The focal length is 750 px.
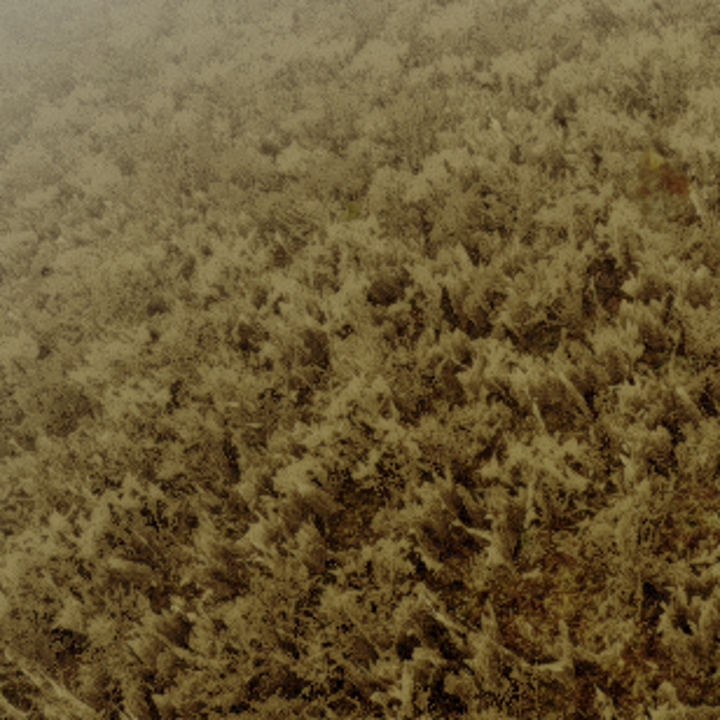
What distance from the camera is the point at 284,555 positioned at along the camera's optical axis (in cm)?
477

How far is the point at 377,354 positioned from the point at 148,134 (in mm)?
5011

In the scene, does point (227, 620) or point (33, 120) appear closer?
point (227, 620)

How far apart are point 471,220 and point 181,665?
151 inches

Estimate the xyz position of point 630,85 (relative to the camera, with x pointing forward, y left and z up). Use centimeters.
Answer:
(620, -241, 245)

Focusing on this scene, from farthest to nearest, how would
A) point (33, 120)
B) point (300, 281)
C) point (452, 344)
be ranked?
point (33, 120), point (300, 281), point (452, 344)

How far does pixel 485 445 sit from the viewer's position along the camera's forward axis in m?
4.65

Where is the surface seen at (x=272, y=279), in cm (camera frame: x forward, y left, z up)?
(616, 66, 67)

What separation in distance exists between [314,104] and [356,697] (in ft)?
19.6

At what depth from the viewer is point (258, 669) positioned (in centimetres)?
399

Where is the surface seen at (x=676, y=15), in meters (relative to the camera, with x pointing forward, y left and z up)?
(6.74, -3.12, 3.40)

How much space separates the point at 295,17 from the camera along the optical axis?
11356 millimetres

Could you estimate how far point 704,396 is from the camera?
4.13m

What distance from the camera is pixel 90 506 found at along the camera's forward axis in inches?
208

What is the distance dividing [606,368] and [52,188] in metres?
7.46

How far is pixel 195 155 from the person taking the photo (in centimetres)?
818

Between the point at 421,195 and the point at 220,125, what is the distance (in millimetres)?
3452

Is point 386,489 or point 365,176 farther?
point 365,176

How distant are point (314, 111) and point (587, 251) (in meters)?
4.32

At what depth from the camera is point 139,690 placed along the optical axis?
180 inches

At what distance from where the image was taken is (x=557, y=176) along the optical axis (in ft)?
19.0

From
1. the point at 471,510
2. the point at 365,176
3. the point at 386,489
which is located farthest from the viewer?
the point at 365,176

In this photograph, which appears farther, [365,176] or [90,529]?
[365,176]
